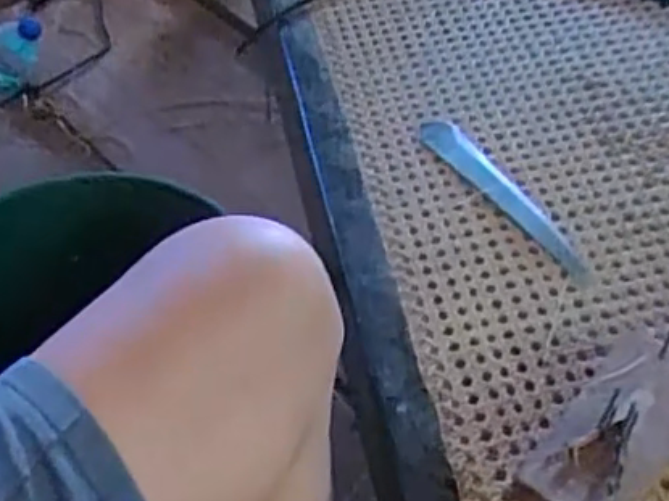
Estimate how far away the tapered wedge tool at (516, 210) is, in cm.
65.3
